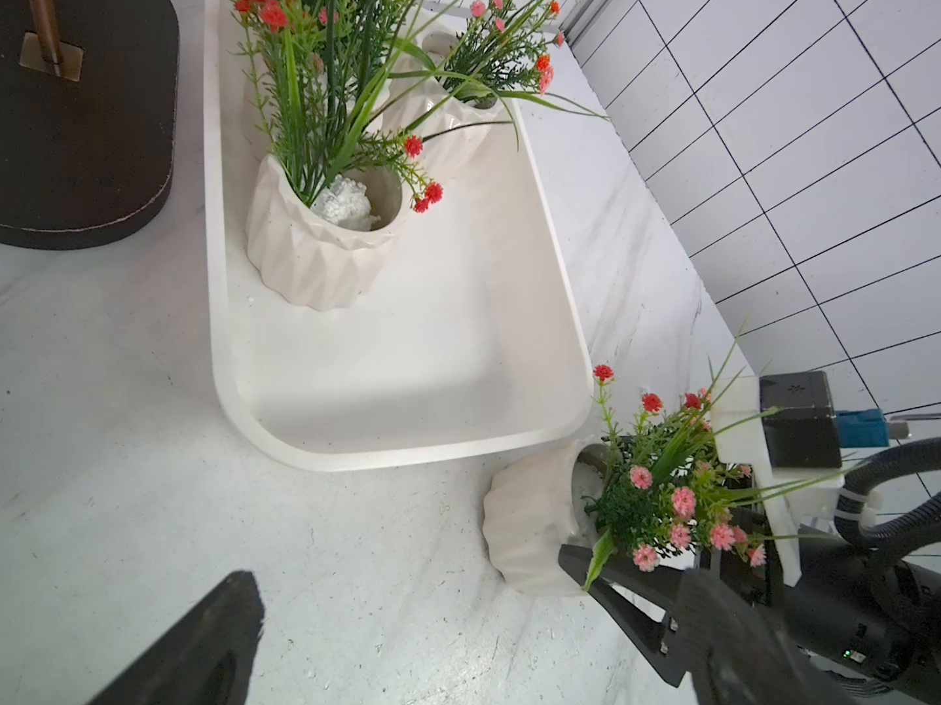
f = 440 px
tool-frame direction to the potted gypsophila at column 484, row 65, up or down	up
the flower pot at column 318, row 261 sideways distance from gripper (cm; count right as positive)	-8
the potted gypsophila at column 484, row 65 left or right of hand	right
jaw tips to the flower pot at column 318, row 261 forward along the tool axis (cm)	19
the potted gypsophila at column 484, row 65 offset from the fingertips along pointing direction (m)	0.32
